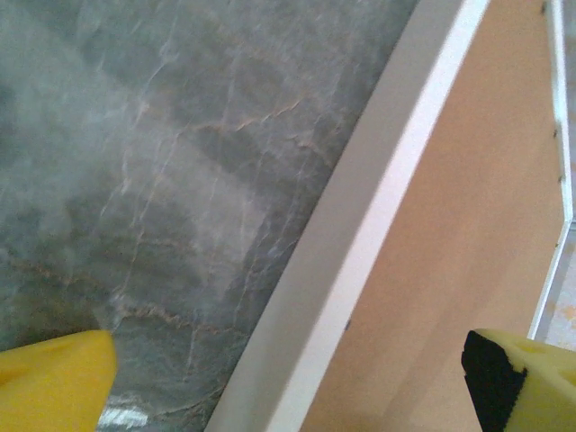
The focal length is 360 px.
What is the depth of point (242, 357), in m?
0.134
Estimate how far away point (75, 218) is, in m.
0.088
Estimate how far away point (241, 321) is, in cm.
13.2
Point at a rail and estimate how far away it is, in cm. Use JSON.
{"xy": [360, 252], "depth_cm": 12.6}
